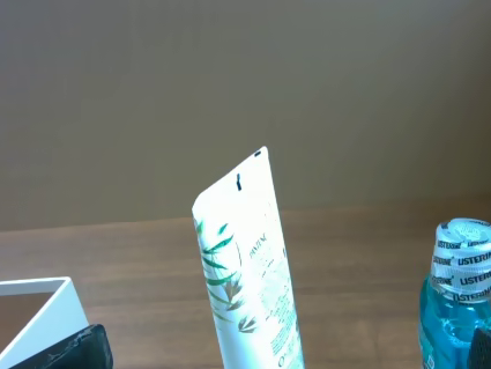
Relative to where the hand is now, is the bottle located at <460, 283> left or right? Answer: Right
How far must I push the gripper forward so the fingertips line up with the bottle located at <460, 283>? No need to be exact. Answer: 71 millimetres
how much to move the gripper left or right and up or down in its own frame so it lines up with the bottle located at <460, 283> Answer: 74 millimetres to the right, 33 millimetres down
